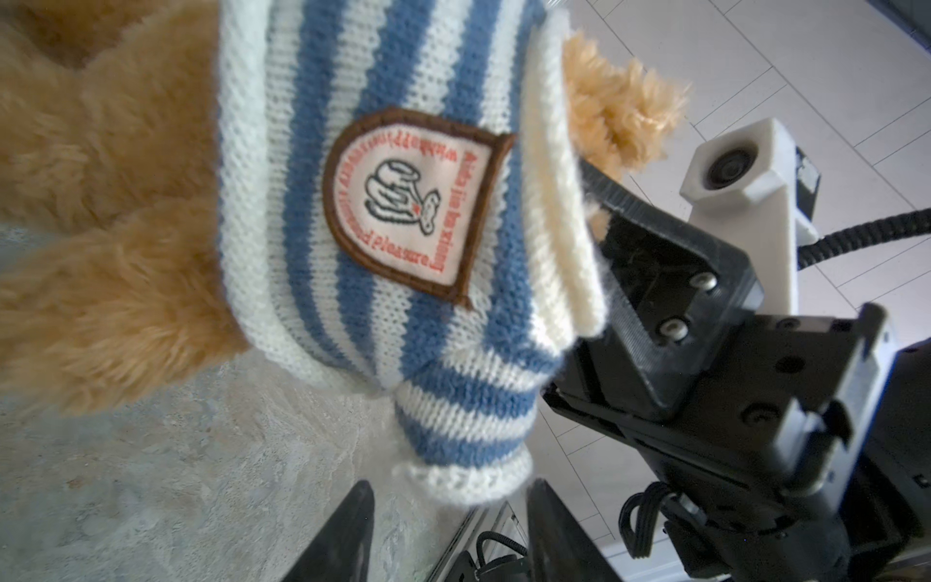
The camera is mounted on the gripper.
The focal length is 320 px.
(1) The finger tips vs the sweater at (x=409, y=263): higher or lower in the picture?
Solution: lower
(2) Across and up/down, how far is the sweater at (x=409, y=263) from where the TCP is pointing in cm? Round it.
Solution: 1 centimetre to the left, 7 centimetres up
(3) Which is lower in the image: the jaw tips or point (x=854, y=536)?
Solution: point (x=854, y=536)
